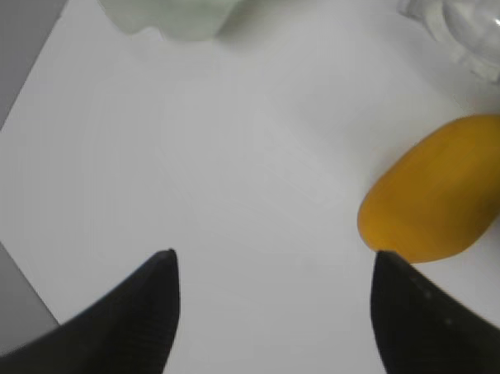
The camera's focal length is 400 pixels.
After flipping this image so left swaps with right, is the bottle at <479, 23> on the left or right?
left
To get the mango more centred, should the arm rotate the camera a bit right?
yes
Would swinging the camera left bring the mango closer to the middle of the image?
no
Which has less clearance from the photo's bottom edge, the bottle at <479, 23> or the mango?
the mango
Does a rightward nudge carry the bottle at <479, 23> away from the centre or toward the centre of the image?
away from the centre
